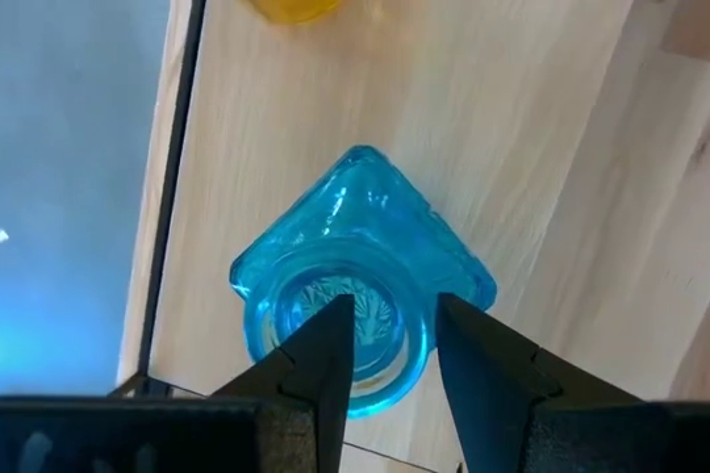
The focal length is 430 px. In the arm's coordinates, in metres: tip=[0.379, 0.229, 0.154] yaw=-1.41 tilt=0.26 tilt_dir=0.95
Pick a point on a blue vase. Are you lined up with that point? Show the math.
Blue vase: at (356, 218)
Going straight down, the gripper lands at: (401, 314)
Gap right in the picture ≈ -0.012 m
Gap up in the picture ≈ 0.024 m
Picture right, in the arm's axes = (cos(yaw), sin(yaw)) = (cos(-1.41), sin(-1.41)) = (0.160, -0.987)
Picture up, in the arm's axes = (-sin(yaw), cos(yaw)) = (0.987, 0.160)
Move = gap right × picture right + gap up × picture up = -0.012 × (0.160, -0.987) + 0.024 × (0.987, 0.160) = (0.022, 0.016) m
Target = tip + move = (0.379, 0.229) + (0.022, 0.016) = (0.401, 0.245) m
Distance to move = √(0.022² + 0.016²) = 0.027 m
Lined up (within 0.02 m)? 0.027 ≥ 0.02, so no
